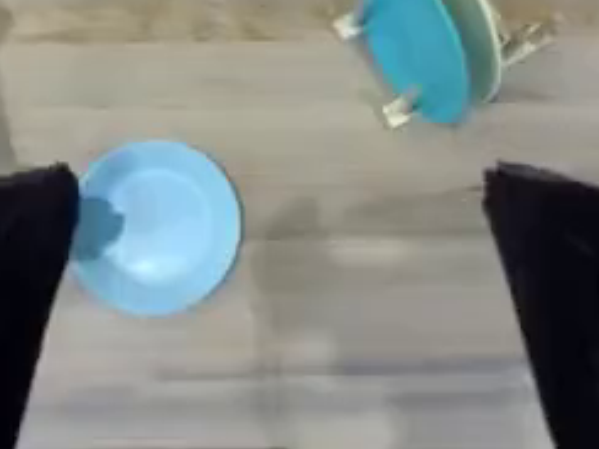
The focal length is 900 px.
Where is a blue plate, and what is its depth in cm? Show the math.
Location: (158, 231)
Opposite edges: (155, 143), (155, 315)
Size in the image = 315 - 143 = 172 px
Real size ≈ 11.2 cm
Depth = focal length * real size / size in the image = 900 * 11.2 / 172 = 58.6 cm
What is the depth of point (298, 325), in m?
0.589
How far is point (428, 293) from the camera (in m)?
0.593
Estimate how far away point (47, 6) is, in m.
0.621
